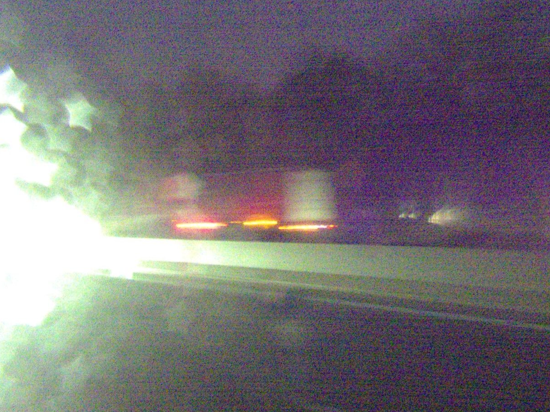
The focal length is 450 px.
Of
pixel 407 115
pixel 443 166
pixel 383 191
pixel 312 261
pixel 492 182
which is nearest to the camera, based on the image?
pixel 312 261

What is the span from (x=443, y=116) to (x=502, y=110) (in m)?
5.18

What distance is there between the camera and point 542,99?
44.5 meters

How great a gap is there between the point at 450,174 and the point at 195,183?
2430 centimetres

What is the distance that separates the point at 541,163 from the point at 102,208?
49.3m

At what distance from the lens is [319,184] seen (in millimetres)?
23491

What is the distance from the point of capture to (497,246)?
8121mm

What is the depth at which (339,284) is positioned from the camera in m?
9.24

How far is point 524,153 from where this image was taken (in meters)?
38.0

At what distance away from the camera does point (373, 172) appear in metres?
41.9

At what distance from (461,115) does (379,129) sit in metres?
8.45

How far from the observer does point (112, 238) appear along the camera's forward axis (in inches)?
551

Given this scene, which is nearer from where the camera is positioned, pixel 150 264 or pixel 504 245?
pixel 504 245

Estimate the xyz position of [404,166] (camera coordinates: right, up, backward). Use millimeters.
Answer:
(10765, 3199, -40076)

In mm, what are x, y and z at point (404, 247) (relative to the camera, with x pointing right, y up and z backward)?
(2348, -753, -8711)

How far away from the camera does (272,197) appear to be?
986 inches

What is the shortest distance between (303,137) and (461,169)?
16.3 metres

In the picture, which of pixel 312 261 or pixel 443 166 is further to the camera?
pixel 443 166

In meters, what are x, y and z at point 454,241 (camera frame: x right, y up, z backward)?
(3.18, -0.62, -8.60)

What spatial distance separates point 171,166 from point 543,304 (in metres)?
71.2

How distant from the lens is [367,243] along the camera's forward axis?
920cm

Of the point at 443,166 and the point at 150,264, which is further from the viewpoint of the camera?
the point at 443,166

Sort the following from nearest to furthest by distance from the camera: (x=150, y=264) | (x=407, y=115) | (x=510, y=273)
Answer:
(x=510, y=273)
(x=150, y=264)
(x=407, y=115)
